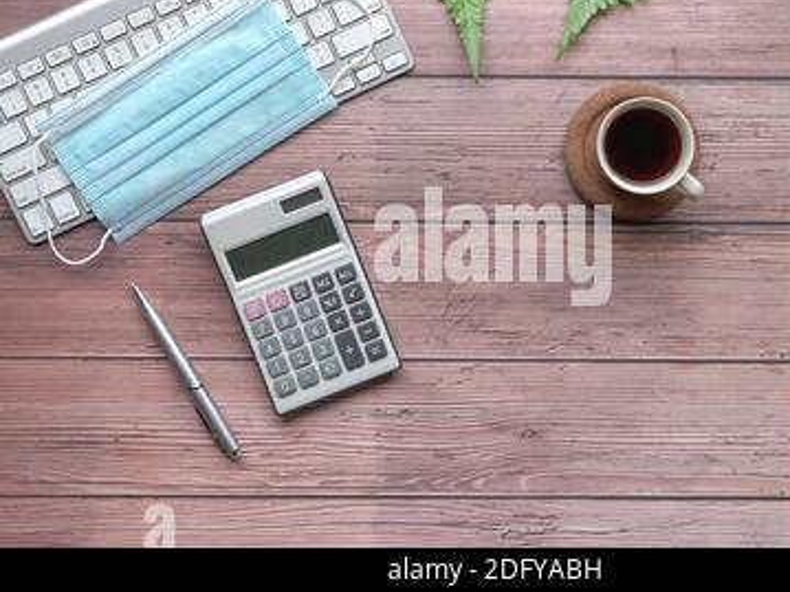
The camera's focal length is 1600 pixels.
I'm about to grab the calculator seen at column 300, row 291. How wide is it in inches? Return JSON. Answer: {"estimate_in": 3.4}
How wide does the mask ear loop seen at column 45, row 214 measure in inches? Return JSON. Answer: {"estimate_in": 1.8}
Determine the physical width of the black coffee seen at column 643, row 146. (Unit: inches) Return JSON. Answer: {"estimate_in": 1.9}
Looking at the picture, what's the actual width of the silver pen seen at column 190, row 379 in inches? Return JSON. Answer: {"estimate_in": 0.4}
The silver pen seen at column 190, row 379 from the calculator display seen at column 282, row 247, distance in inches? Return JSON. Answer: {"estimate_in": 4.2}
Need the bigger of the mask ear loop seen at column 45, row 214 and the calculator seen at column 300, row 291. Return JSON. Answer: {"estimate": "calculator"}
Find the bigger object: the silver pen seen at column 190, row 379 or the calculator display seen at column 282, row 247. Return JSON. Answer: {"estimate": "silver pen"}
